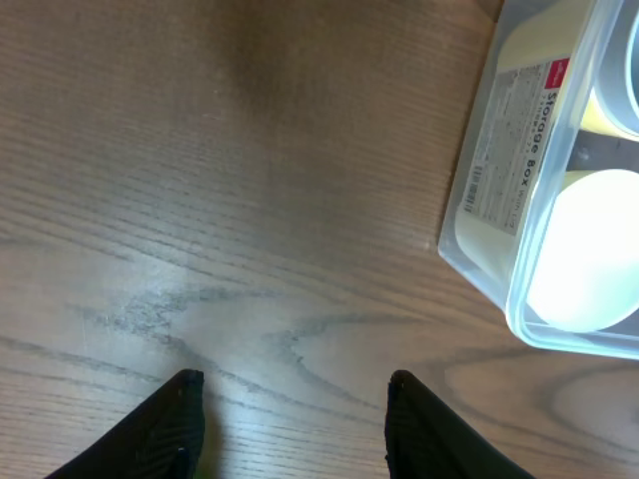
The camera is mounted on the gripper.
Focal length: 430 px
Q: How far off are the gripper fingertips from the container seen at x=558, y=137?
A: 6.2 inches
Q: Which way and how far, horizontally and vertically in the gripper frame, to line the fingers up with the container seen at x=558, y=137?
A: right: 4.4 inches, then up: 1.3 inches
